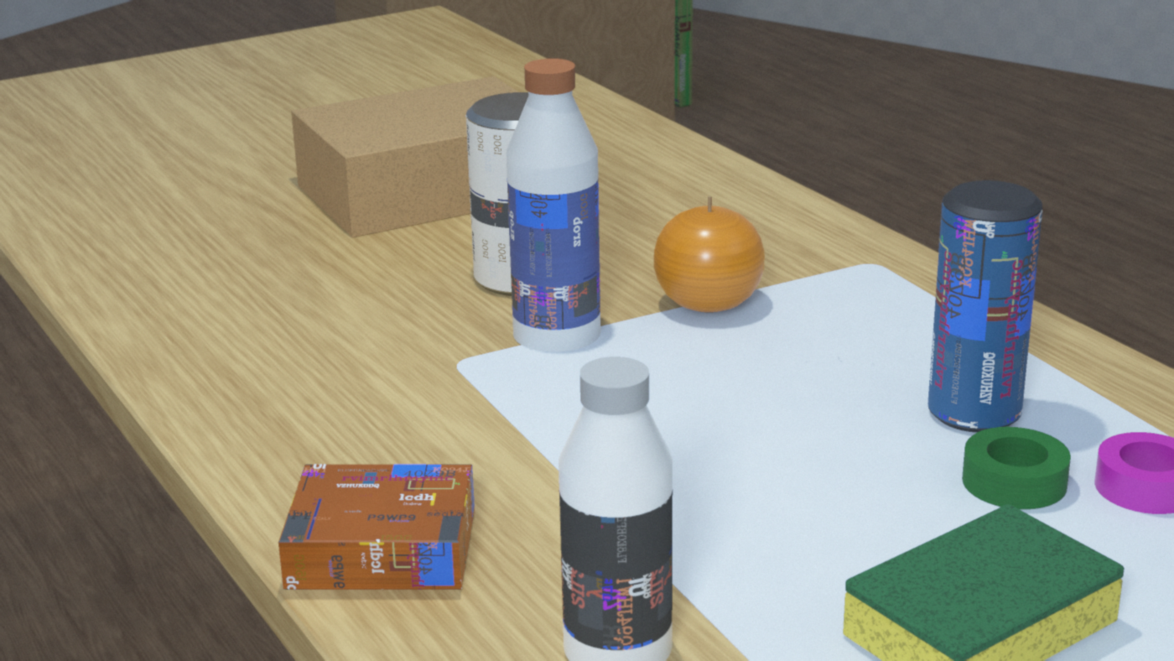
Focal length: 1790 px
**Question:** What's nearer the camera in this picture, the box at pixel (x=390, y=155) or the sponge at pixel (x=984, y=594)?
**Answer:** sponge

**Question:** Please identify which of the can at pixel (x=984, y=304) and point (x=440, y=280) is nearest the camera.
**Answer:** can at pixel (x=984, y=304)

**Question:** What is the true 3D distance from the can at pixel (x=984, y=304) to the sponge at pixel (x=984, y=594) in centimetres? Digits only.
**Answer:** 21.1

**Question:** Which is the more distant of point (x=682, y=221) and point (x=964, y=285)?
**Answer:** point (x=682, y=221)

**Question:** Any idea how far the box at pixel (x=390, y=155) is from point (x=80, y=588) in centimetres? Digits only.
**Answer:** 113.4

